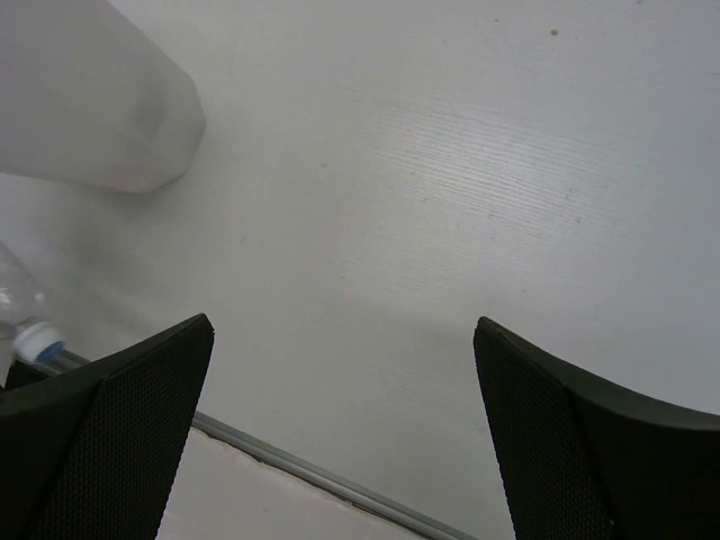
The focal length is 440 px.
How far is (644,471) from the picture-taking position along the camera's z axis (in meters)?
0.061

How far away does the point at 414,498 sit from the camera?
43.1cm

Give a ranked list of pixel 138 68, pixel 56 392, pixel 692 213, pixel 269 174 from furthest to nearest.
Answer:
pixel 269 174
pixel 138 68
pixel 692 213
pixel 56 392

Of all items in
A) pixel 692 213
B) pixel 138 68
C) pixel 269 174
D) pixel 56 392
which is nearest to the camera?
pixel 56 392

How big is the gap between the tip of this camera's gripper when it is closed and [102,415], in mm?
77

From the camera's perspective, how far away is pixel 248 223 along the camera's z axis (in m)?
0.492

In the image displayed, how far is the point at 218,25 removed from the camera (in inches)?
20.16

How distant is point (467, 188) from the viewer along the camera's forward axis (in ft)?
1.404

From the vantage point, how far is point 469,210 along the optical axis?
42.6 centimetres

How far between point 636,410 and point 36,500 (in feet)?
0.329

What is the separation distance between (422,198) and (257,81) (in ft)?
0.773

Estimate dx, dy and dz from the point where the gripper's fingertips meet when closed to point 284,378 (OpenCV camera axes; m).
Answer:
(-0.075, 0.093, 0.323)

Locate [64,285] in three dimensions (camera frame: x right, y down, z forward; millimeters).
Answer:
(-380, 11, 560)

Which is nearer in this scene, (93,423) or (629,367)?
(93,423)

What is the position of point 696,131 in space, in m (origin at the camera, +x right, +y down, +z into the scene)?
(0.292, -0.126, 0.377)

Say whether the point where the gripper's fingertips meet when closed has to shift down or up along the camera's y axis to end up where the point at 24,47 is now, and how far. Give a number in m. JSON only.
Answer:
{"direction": "up", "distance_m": 0.173}

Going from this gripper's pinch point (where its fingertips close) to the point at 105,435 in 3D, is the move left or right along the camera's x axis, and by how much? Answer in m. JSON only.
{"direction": "left", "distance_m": 0.046}

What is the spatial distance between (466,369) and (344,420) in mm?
135

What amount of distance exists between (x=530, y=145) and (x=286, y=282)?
0.280 m

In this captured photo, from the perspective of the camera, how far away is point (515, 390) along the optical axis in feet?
0.364

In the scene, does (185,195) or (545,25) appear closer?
(545,25)

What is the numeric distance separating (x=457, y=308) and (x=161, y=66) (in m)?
0.393

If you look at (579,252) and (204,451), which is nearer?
(579,252)

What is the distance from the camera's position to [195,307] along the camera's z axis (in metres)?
0.506

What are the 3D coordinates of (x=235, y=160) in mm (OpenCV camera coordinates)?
(-142, -132, 499)

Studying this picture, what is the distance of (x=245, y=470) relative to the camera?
476mm

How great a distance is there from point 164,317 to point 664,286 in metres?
0.515
